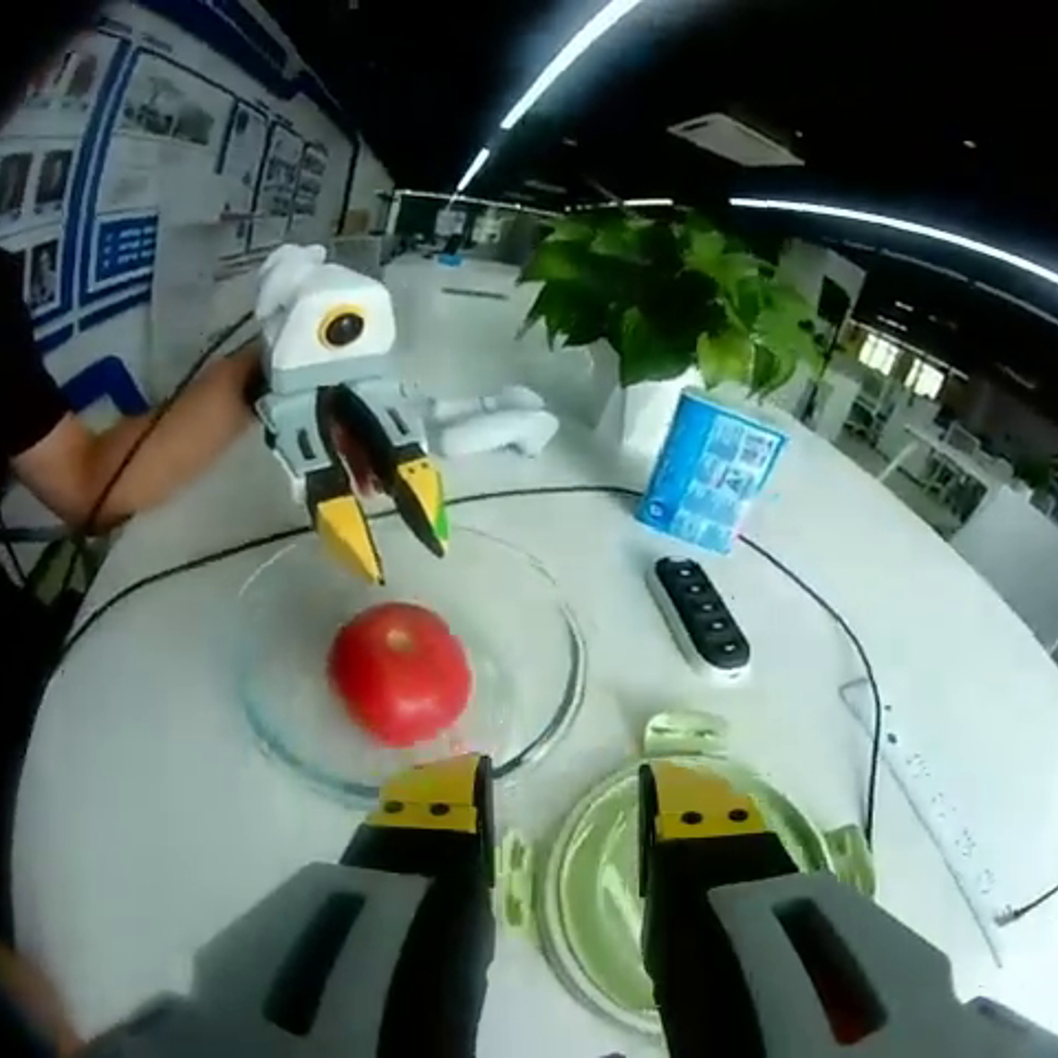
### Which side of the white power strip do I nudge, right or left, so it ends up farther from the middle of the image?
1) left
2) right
1

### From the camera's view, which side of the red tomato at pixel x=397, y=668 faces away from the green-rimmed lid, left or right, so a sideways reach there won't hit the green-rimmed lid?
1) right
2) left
2

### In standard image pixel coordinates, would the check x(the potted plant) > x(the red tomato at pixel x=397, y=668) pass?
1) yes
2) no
1

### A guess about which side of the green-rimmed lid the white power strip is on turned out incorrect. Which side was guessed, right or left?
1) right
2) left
2

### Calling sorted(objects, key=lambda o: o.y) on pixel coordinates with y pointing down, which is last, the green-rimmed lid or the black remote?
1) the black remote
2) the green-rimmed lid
2

